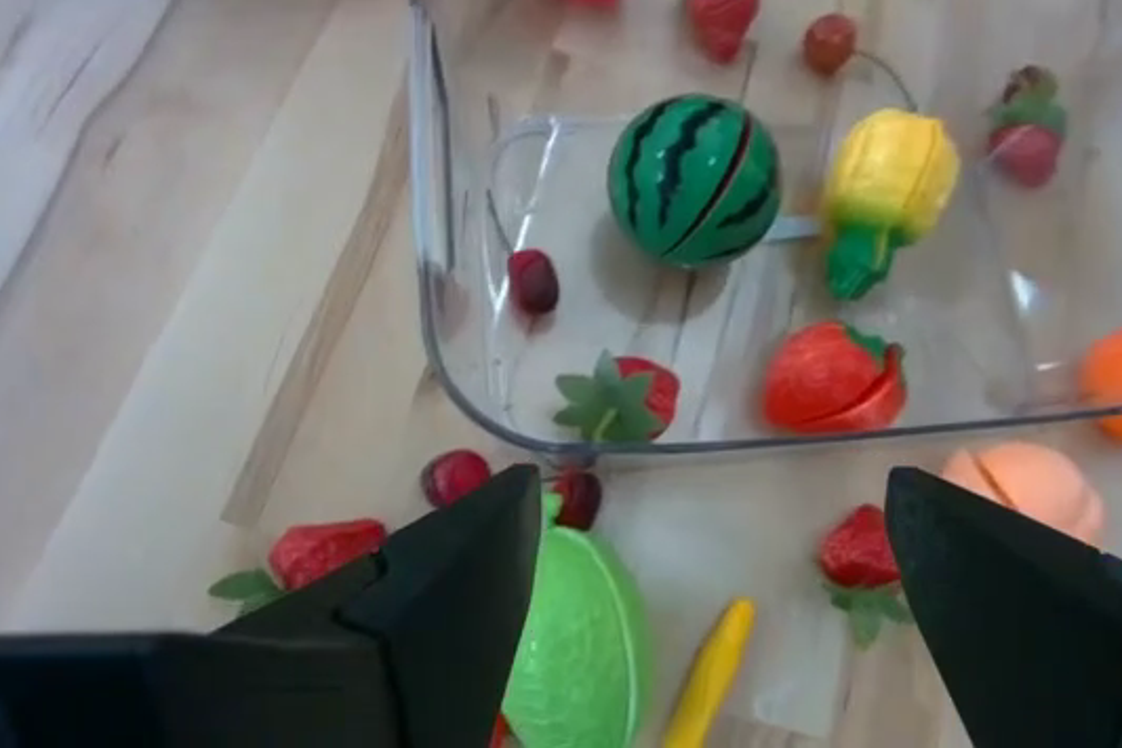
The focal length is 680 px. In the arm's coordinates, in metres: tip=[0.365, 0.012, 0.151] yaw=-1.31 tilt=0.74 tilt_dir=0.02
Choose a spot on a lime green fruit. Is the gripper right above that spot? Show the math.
Lime green fruit: pixel (575, 698)
Spot straight below the gripper: (615, 561)
Error right in the image: about -0.011 m
Error up in the image: about -0.037 m
Image right, in the arm's axes = (cos(yaw), sin(yaw)) = (cos(-1.31), sin(-1.31)) = (0.258, -0.966)
Image up, in the arm's axes = (-sin(yaw), cos(yaw)) = (0.966, 0.258)
Move = error right * image right + error up * image up = -0.011 * (0.258, -0.966) + (-0.037) * (0.966, 0.258) = (-0.039, 0.001) m
Target = tip + move = (0.365, 0.012) + (-0.039, 0.001) = (0.326, 0.013) m
Distance to move = sqrt((-0.039)^2 + 0.001^2) = 0.039 m
Lined up (within 0.02 m)? 0.039 >= 0.02, so no
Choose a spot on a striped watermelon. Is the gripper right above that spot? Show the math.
Striped watermelon: pixel (693, 171)
Spot straight below the gripper: (615, 561)
Error right in the image: about 0.019 m
Error up in the image: about 0.121 m
Image right, in the arm's axes = (cos(yaw), sin(yaw)) = (cos(-1.31), sin(-1.31)) = (0.258, -0.966)
Image up, in the arm's axes = (-sin(yaw), cos(yaw)) = (0.966, 0.258)
Move = error right * image right + error up * image up = 0.019 * (0.258, -0.966) + 0.121 * (0.966, 0.258) = (0.122, 0.013) m
Target = tip + move = (0.365, 0.012) + (0.122, 0.013) = (0.487, 0.025) m
Distance to move = sqrt(0.122^2 + 0.013^2) = 0.123 m
Lined up (within 0.02 m)? 0.123 >= 0.02, so no
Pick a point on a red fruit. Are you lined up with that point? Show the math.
Red fruit: pixel (314, 548)
Spot straight below the gripper: (615, 561)
Error right in the image: about -0.089 m
Error up in the image: about 0.003 m
Image right, in the arm's axes = (cos(yaw), sin(yaw)) = (cos(-1.31), sin(-1.31)) = (0.258, -0.966)
Image up, in the arm's axes = (-sin(yaw), cos(yaw)) = (0.966, 0.258)
Move = error right * image right + error up * image up = -0.089 * (0.258, -0.966) + 0.003 * (0.966, 0.258) = (-0.020, 0.087) m
Target = tip + move = (0.365, 0.012) + (-0.020, 0.087) = (0.345, 0.099) m
Distance to move = sqrt((-0.020)^2 + 0.087^2) = 0.089 m
Lined up (within 0.02 m)? 0.089 >= 0.02, so no
